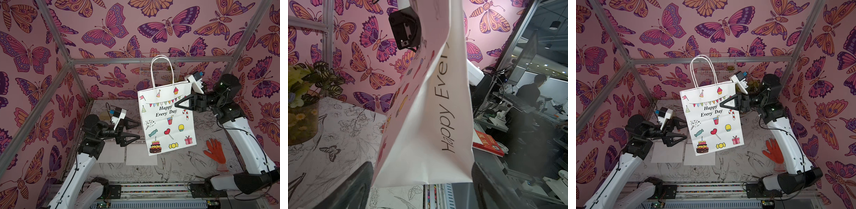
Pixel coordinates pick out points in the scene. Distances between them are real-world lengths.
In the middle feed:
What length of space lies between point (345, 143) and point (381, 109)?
33.8 cm

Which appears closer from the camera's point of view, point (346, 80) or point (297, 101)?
point (297, 101)

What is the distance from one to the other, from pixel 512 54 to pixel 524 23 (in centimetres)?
13.7

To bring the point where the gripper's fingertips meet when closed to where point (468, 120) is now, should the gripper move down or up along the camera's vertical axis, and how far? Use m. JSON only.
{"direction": "up", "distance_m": 0.038}

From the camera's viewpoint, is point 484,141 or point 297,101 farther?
point 484,141

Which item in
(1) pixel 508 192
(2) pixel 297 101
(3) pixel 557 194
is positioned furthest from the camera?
(3) pixel 557 194

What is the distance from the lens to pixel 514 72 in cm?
57.2

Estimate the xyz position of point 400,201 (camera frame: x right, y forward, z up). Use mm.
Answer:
(-100, 422, -323)

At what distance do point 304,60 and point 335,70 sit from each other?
0.534 ft

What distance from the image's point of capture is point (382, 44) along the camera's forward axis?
0.674m

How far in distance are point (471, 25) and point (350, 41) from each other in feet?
2.266

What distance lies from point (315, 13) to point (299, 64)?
268 mm

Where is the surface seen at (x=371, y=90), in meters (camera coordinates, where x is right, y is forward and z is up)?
(-0.384, 0.784, 0.088)

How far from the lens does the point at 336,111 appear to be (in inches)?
26.59

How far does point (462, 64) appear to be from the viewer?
0.078m

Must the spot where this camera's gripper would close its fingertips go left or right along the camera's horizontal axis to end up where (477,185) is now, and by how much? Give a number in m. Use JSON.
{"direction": "right", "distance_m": 0.041}

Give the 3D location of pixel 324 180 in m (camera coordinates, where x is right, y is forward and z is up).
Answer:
(-0.352, 0.389, -0.243)

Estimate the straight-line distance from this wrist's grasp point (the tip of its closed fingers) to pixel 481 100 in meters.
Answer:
0.405

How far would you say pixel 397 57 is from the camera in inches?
27.67

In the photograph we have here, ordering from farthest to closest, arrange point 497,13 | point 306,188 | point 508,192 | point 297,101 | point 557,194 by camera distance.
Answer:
1. point 557,194
2. point 497,13
3. point 297,101
4. point 306,188
5. point 508,192

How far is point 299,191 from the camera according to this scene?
1.135 feet

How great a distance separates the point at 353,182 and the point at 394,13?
0.846 ft

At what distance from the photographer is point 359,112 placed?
29.15 inches

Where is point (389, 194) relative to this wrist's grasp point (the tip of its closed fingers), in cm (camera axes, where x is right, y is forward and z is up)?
(-13.9, 33.1, -25.7)

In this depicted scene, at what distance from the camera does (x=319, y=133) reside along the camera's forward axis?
523mm

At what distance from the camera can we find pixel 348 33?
0.655m

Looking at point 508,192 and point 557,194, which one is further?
point 557,194
